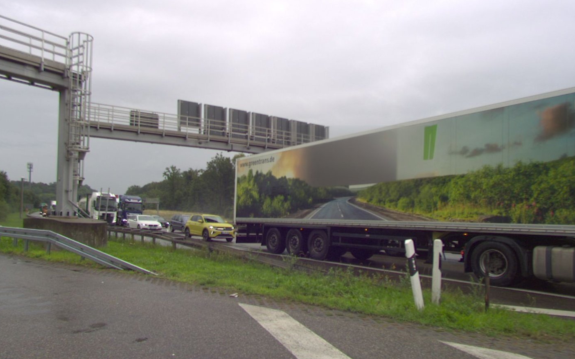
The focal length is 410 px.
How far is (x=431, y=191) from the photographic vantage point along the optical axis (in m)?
10.7

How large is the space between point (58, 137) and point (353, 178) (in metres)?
10.8

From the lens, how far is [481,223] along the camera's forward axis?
9.62 m

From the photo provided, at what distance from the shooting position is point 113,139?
2246cm

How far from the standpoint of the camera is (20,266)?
30.3 feet

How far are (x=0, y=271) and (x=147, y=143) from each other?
16.2 metres

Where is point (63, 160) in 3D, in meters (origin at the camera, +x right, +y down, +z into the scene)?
(-8.15, -0.68, 14.30)

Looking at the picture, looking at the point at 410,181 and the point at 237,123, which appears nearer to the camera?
the point at 410,181

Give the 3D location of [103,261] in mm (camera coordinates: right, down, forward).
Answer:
(-4461, 1926, 9542)

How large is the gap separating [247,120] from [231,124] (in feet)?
7.99

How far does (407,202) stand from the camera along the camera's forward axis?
11.2m

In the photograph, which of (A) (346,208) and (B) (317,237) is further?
(B) (317,237)

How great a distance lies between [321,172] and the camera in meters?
14.0

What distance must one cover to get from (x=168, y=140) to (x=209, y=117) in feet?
13.0

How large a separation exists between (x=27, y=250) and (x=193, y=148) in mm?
14508

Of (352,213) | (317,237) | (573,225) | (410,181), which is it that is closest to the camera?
(573,225)

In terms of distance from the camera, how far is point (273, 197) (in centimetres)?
1607

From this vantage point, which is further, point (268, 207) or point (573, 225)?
point (268, 207)

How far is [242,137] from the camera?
28803mm

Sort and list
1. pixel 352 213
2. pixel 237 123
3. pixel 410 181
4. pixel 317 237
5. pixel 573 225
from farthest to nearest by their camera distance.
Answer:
pixel 237 123 → pixel 317 237 → pixel 352 213 → pixel 410 181 → pixel 573 225

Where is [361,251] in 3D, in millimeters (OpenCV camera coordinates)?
(2698, 2548, 15093)

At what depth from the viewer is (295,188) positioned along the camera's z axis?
15065mm

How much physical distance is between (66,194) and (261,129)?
15.8 metres
